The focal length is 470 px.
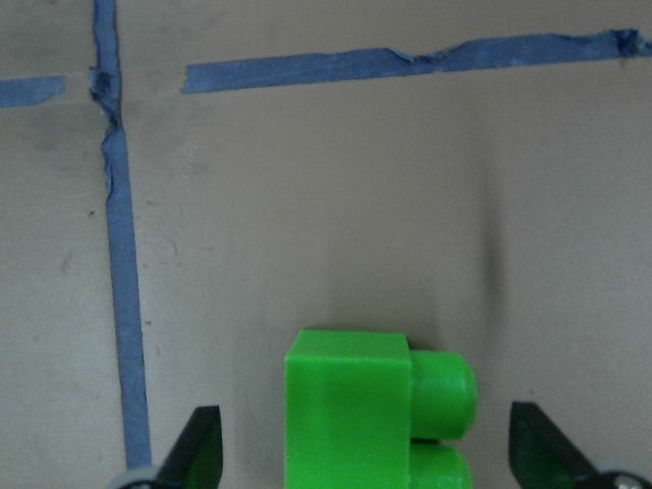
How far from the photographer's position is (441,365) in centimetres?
14.8

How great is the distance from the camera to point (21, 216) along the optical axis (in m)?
0.180

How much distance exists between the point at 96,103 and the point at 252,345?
0.347 ft

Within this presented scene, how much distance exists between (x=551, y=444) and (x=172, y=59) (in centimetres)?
16.9

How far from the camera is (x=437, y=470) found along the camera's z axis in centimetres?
14.6

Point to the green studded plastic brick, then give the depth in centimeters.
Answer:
(352, 406), 13.9 centimeters

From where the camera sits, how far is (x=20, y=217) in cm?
18.0

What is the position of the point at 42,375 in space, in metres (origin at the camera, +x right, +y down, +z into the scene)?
(-0.112, 0.051, 0.184)

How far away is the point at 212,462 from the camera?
5.32 inches

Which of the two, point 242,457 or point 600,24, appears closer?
point 600,24

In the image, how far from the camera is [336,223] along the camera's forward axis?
0.551 feet

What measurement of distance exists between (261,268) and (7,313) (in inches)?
4.05

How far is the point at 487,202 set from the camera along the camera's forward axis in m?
0.163

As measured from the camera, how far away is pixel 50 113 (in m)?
0.175

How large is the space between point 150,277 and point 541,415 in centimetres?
13.8

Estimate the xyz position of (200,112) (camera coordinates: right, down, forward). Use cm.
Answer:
(-4.6, -4.7, 17.0)
